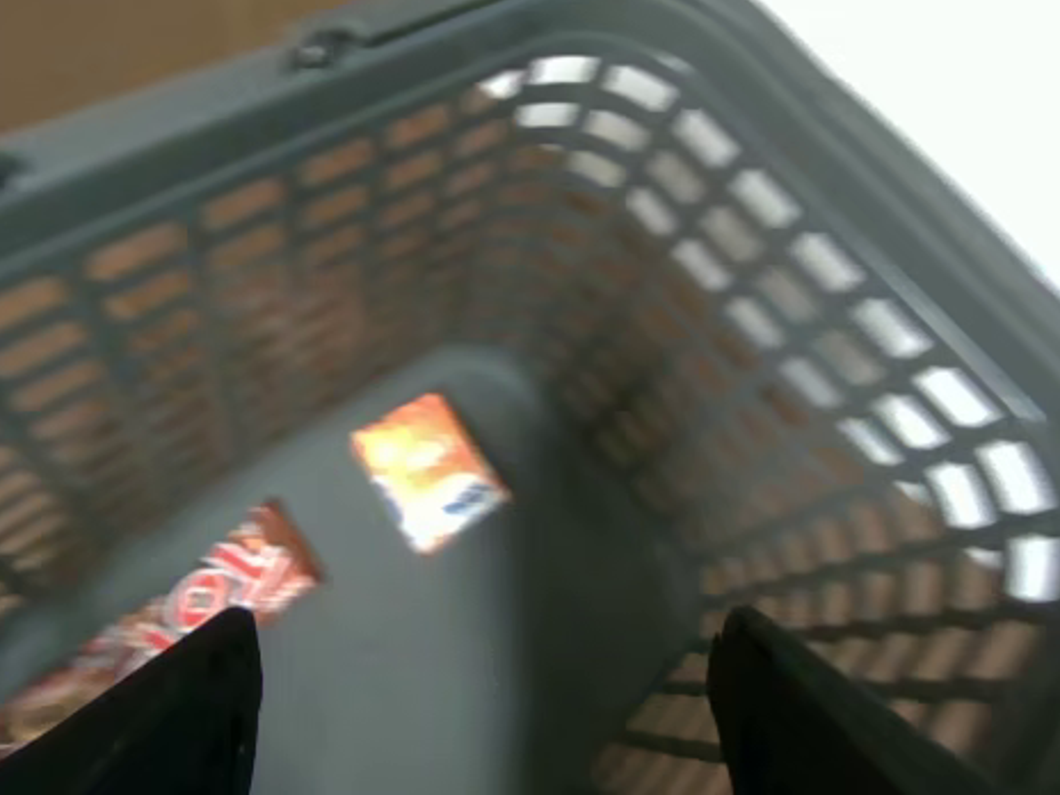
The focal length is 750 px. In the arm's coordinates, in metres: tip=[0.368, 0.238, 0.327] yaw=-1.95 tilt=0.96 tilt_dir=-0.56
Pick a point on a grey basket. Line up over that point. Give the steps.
Grey basket: at (549, 170)
Going straight down, the gripper lands at: (320, 736)
Gap right in the image ≈ 0.066 m
Gap up in the image ≈ 0.231 m
Image right, in the arm's axes = (cos(yaw), sin(yaw)) = (cos(-1.95), sin(-1.95)) = (-0.370, -0.929)
Image up, in the arm's axes = (-sin(yaw), cos(yaw)) = (0.929, -0.370)
Move = gap right × image right + gap up × image up = 0.066 × (-0.370, -0.929) + 0.231 × (0.929, -0.370) = (0.190, -0.147) m
New position = tip + move = (0.368, 0.238) + (0.190, -0.147) = (0.558, 0.091) m
Length of the move = √(0.190² + (-0.147)²) = 0.240 m
Already lined up (within 0.02 m)? 0.240 ≥ 0.02, so no
